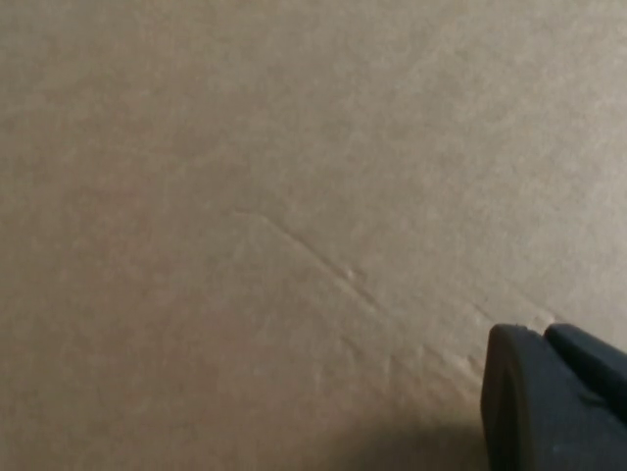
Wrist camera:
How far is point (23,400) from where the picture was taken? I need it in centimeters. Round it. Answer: 12 cm
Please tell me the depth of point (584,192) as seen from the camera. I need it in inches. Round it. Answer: 6 in
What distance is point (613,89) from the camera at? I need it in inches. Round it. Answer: 7 in
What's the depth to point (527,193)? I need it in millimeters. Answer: 157 mm
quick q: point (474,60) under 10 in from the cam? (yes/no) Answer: yes
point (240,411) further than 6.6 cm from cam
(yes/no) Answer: yes
